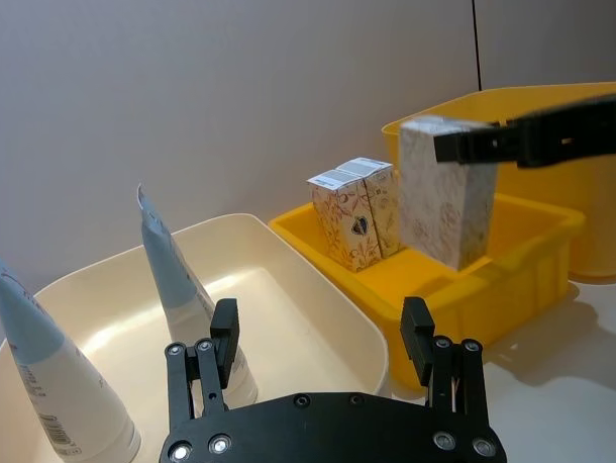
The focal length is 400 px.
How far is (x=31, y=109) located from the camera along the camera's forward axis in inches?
14.90

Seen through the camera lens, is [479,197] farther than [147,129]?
No

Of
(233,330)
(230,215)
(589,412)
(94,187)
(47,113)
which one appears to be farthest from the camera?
(230,215)

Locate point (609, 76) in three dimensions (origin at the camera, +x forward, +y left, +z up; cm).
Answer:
(67.2, -51.1, 26.3)

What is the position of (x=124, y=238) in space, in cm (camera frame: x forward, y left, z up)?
(44.6, 20.7, -0.7)

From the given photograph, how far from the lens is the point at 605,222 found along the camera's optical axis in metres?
0.295

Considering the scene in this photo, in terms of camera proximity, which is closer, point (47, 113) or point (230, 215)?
point (47, 113)

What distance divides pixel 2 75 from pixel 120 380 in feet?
0.991

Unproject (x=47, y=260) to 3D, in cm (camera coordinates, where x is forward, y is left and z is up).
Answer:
(42.1, 27.8, -3.1)

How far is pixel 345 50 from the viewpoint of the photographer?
0.483 m

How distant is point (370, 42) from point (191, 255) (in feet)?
1.113

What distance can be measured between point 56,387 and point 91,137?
0.265 m

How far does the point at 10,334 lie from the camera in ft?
0.710

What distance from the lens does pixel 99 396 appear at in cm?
25.8

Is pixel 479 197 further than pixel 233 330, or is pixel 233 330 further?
pixel 479 197

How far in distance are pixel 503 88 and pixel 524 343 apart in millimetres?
393

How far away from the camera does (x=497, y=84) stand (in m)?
0.587

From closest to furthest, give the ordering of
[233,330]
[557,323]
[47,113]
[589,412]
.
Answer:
1. [233,330]
2. [589,412]
3. [557,323]
4. [47,113]

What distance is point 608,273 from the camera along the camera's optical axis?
0.317 meters

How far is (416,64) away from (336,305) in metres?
0.389

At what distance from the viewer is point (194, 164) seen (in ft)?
1.487

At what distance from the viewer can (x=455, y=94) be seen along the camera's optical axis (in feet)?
1.853

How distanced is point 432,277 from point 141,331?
1.041 ft
